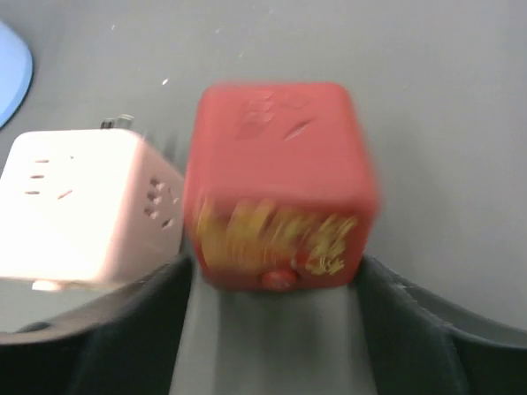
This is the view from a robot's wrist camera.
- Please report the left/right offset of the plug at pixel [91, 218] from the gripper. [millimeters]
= left by 66
